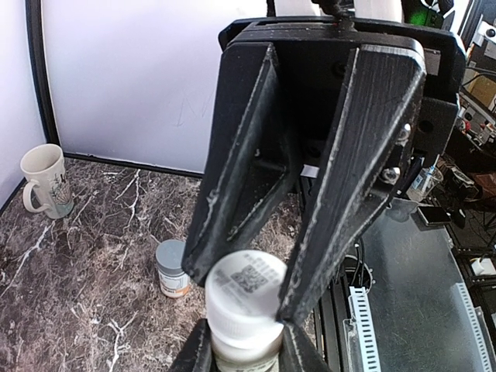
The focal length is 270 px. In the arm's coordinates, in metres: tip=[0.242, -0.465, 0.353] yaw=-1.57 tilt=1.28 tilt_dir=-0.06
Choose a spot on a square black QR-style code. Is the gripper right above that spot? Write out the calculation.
Square black QR-style code: at (249, 278)
Spot straight below the gripper: (247, 328)
Gap right in the picture ≈ -0.006 m
Gap up in the picture ≈ 0.005 m
Picture right, in the arm's axes = (cos(yaw), sin(yaw)) = (cos(-1.57), sin(-1.57)) = (0.001, -1.000)
Picture up, in the arm's axes = (-sin(yaw), cos(yaw)) = (1.000, 0.001)
Move = gap right * picture right + gap up * picture up = -0.006 * (0.001, -1.000) + 0.005 * (1.000, 0.001) = (0.005, 0.006) m
New position = tip + move = (0.242, -0.465) + (0.005, 0.006) = (0.247, -0.459) m
Distance to move = sqrt(0.005^2 + 0.006^2) = 0.008 m
Lined up (within 0.02 m)? 0.008 < 0.02, so yes
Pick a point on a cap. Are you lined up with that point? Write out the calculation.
Cap: at (169, 252)
Spot straight below the gripper: (247, 328)
Gap right in the picture ≈ -0.068 m
Gap up in the picture ≈ 0.183 m
Picture right, in the arm's axes = (cos(yaw), sin(yaw)) = (cos(-1.57), sin(-1.57)) = (0.001, -1.000)
Picture up, in the arm's axes = (-sin(yaw), cos(yaw)) = (1.000, 0.001)
Move = gap right * picture right + gap up * picture up = -0.068 * (0.001, -1.000) + 0.183 * (1.000, 0.001) = (0.183, 0.068) m
New position = tip + move = (0.242, -0.465) + (0.183, 0.068) = (0.425, -0.397) m
Distance to move = sqrt(0.183^2 + 0.068^2) = 0.195 m
Lined up (within 0.02 m)? 0.195 >= 0.02, so no
